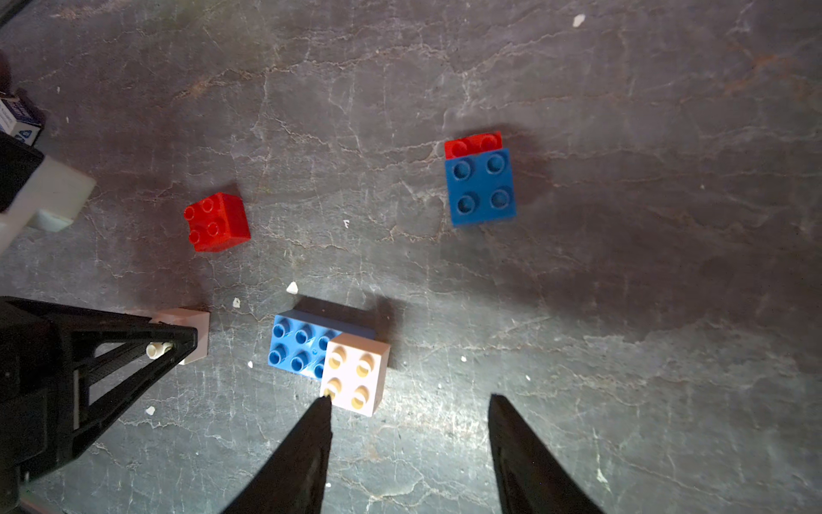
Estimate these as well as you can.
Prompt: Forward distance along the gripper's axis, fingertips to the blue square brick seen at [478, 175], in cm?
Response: 8.2 centimetres

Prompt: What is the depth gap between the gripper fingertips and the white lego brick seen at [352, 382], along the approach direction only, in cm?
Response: 4.7 centimetres

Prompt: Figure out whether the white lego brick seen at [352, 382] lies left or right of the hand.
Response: left

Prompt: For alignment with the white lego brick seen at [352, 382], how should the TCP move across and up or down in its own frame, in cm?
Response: 3.0 centimetres left, 4.0 centimetres down

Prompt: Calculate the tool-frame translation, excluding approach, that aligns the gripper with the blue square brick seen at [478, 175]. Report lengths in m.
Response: 0.034 metres right, 0.055 metres up

